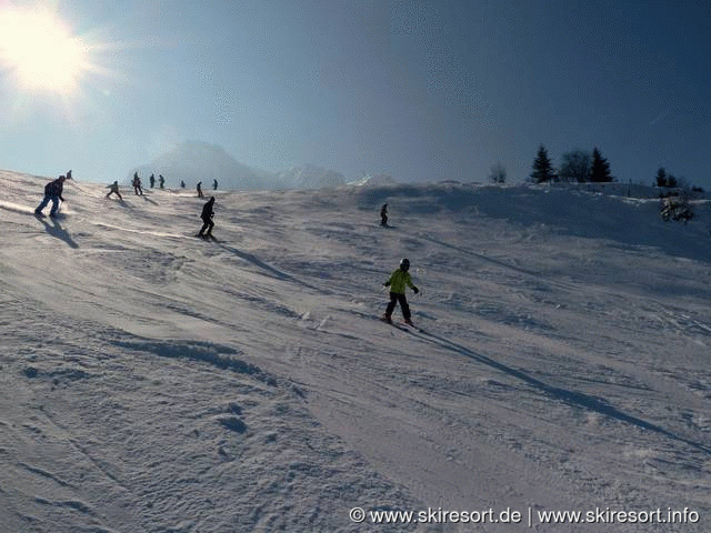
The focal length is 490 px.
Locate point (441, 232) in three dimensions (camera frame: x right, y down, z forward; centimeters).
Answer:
(497, -196, 2856)

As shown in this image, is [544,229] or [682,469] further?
[544,229]

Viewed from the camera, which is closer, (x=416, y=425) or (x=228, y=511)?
(x=228, y=511)

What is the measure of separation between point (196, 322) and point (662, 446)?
7.03m

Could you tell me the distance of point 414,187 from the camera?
43844 mm

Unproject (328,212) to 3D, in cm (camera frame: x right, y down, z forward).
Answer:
(-187, -371, 3403)

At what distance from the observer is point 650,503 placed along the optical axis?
4840mm

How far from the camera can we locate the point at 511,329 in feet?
39.3

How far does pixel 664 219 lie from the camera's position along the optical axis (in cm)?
3391

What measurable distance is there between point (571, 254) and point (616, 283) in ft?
16.0

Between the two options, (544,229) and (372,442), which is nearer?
(372,442)

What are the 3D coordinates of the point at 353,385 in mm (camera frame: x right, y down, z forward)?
(-23, 1632, 6754)

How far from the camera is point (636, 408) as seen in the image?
294 inches

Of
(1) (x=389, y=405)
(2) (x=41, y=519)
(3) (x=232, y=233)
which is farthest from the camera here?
(3) (x=232, y=233)

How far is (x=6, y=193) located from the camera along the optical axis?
885 inches

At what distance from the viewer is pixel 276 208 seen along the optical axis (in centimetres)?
3478

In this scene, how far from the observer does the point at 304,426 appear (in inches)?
208

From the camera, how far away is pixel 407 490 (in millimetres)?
4492

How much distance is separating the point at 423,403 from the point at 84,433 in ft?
12.9

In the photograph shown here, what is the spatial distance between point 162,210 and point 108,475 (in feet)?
85.8

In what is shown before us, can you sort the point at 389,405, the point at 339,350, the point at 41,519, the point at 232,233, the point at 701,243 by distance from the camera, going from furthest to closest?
the point at 701,243 → the point at 232,233 → the point at 339,350 → the point at 389,405 → the point at 41,519

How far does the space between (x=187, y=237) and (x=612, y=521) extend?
694 inches

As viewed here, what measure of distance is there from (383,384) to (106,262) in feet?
28.0
